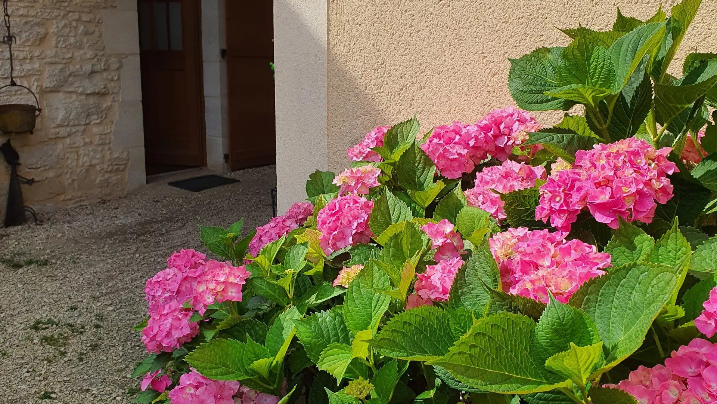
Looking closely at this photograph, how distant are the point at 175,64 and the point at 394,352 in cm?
601

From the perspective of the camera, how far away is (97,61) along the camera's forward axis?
4957mm

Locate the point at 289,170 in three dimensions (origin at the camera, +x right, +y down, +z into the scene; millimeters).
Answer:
(-256, -119, 2189)

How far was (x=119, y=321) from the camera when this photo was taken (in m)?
3.00

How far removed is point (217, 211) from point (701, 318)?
4631 millimetres

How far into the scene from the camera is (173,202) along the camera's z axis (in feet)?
17.1

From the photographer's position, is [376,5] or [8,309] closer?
[376,5]

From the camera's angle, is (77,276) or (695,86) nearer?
(695,86)

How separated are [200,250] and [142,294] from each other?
2.36 ft

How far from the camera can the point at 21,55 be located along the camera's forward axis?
4.51m

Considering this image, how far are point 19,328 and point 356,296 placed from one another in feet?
8.87

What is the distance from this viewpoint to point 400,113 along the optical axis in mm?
1845

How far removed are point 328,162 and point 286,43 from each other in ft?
1.45

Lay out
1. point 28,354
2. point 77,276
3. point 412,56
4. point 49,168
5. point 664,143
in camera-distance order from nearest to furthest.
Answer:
point 664,143 < point 412,56 < point 28,354 < point 77,276 < point 49,168

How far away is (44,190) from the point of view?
15.9 ft

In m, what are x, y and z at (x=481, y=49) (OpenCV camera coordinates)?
(0.34, -0.42, 1.63)

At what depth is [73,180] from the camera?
501cm

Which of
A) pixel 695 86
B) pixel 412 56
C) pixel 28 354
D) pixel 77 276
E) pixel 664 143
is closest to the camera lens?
pixel 695 86

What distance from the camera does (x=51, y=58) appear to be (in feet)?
15.4

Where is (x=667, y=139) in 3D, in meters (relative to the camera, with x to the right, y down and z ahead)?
(0.59, -0.12, 1.12)

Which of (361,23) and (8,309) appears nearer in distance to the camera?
(361,23)

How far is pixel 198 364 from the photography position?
2.79ft

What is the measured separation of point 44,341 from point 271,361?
2.40 metres
